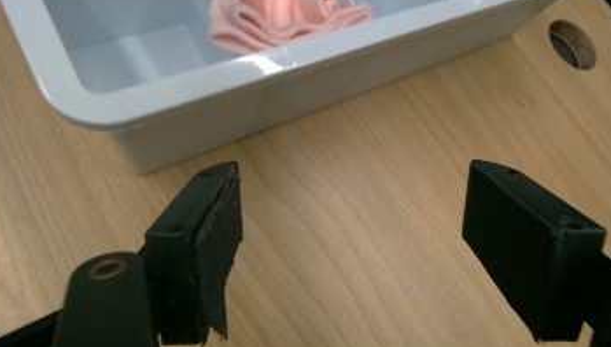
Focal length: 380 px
Looking through the camera, point column 179, row 60 is about 19.8 centimetres away.
Relative to the camera, the pink cloth at column 280, row 4 sits at a depth of 17.7 centimetres.
Point column 477, row 86 has a depth from the camera of 25.4 centimetres.
From point column 88, row 100 to the pink cloth at column 280, row 4 it is 10.7 centimetres.
In camera coordinates, point column 88, row 100 has a depth of 10.2 centimetres.
Straight-line distance, point column 477, row 86 to point column 179, row 60: 19.2 centimetres.
Comparing point column 426, row 323 and point column 240, row 23, the smaller distance from the camera belongs to point column 240, row 23.
Of point column 247, row 72 and point column 456, row 225, the lower depth value goes to point column 247, row 72.
